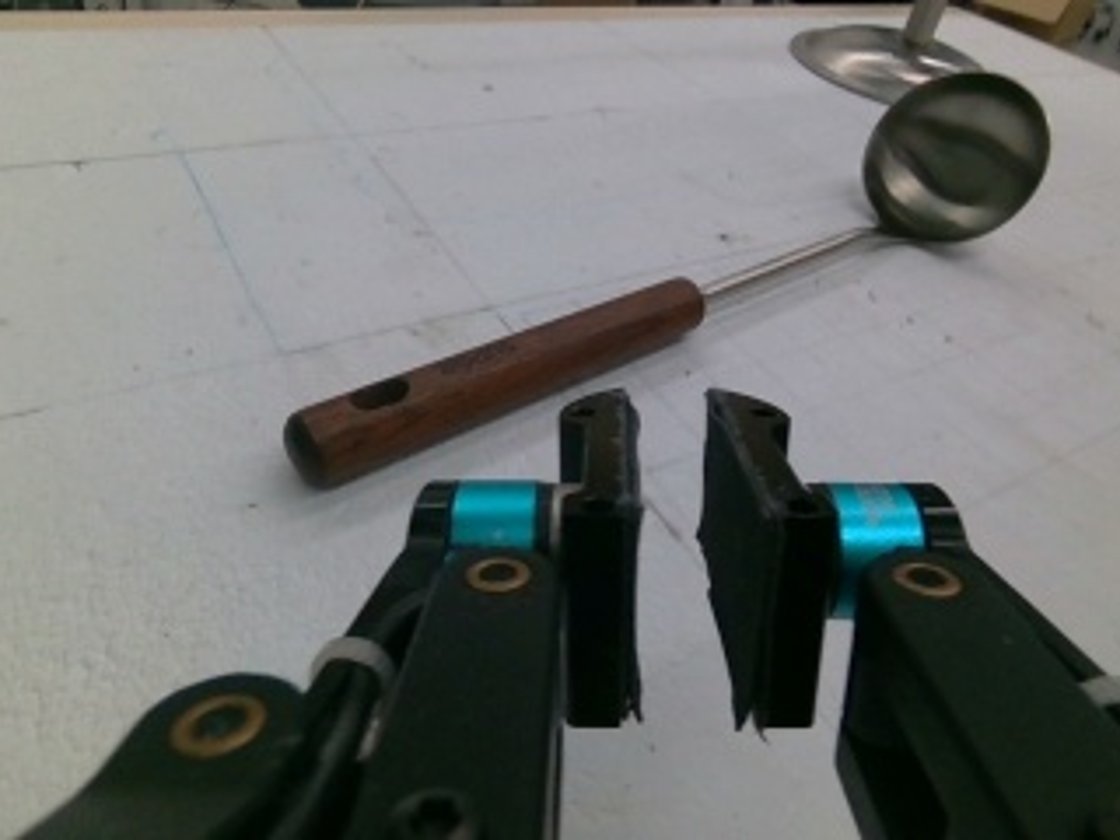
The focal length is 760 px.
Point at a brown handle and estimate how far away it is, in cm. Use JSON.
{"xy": [390, 418], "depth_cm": 17.4}
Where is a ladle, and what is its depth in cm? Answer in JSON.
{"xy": [957, 145], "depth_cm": 29.7}
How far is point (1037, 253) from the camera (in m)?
0.33
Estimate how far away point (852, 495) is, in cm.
8.0
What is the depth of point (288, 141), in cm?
29.5
